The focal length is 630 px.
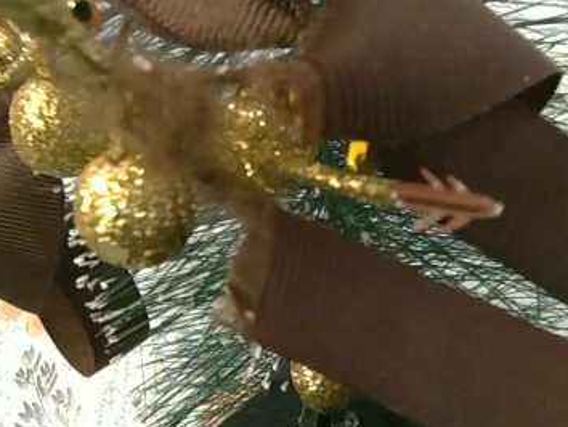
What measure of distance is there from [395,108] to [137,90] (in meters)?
0.03

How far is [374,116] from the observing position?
0.262ft

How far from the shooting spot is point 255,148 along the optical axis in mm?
80

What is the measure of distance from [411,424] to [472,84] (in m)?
0.05

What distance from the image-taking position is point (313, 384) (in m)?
0.09

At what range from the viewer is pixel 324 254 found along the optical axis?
3.10 inches

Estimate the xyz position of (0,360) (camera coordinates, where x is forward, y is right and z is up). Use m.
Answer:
(0.410, -0.181, -0.095)

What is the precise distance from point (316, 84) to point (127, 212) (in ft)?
0.09

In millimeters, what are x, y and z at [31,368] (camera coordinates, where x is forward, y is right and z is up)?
(393, -156, -96)

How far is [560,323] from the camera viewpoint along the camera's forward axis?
0.27 meters

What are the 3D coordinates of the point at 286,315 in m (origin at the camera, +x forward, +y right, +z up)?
(0.075, 0.000, -0.012)

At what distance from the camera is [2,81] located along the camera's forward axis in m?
0.11

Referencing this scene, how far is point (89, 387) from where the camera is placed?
1.184ft

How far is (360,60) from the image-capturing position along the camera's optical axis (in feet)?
0.26

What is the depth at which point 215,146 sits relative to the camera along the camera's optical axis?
80mm
